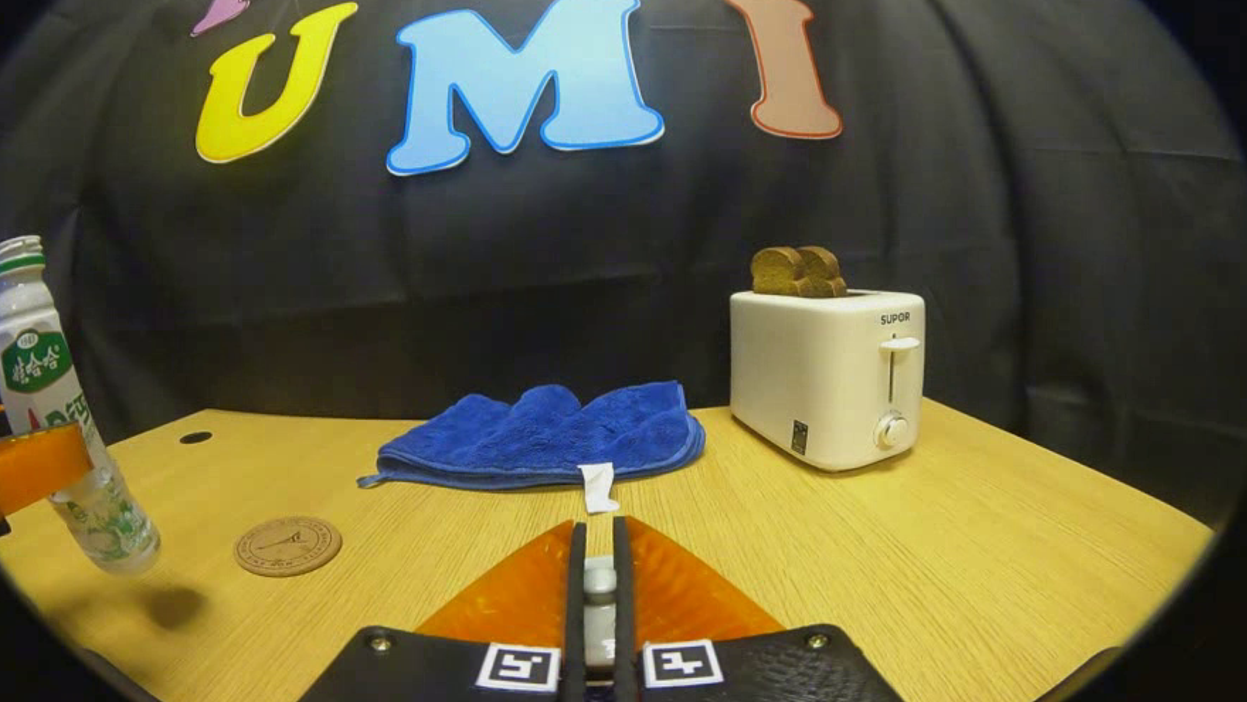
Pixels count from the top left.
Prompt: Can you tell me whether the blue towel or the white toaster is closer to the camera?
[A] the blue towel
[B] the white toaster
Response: B

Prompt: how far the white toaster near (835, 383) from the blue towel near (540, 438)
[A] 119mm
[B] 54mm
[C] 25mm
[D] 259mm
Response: D

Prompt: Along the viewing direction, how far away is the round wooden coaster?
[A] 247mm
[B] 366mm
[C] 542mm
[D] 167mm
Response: A

